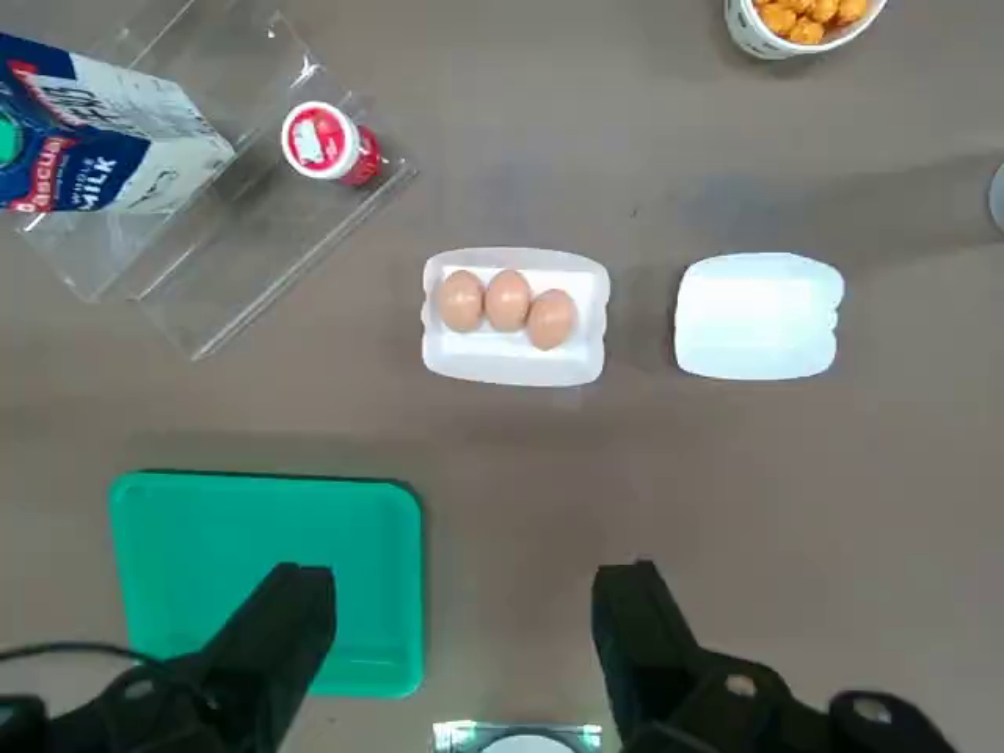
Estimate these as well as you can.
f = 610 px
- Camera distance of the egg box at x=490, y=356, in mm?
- about 586mm
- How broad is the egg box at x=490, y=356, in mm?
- about 174mm
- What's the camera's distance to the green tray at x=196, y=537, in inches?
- about 26.3in
